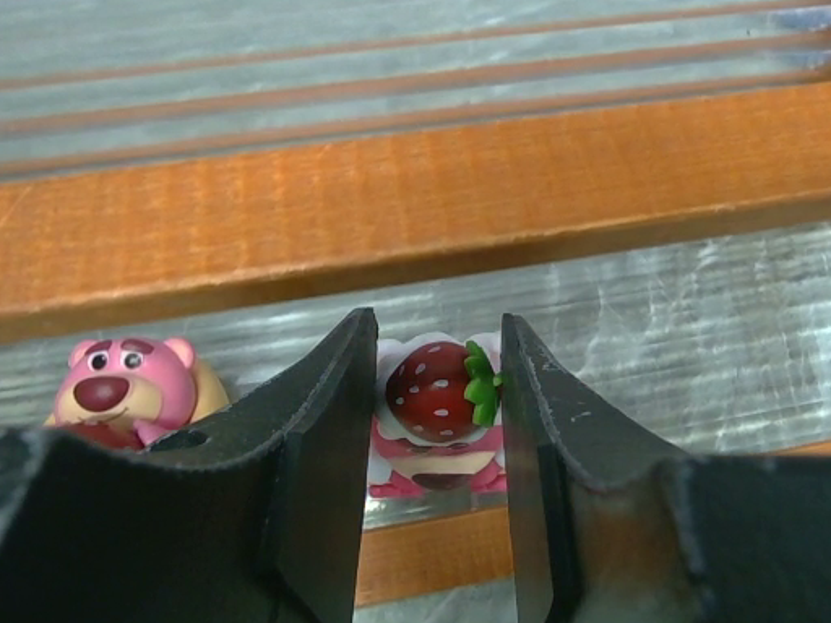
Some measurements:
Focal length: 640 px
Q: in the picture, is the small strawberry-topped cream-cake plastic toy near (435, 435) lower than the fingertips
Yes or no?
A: yes
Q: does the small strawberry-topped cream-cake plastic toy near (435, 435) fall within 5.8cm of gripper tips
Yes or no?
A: yes
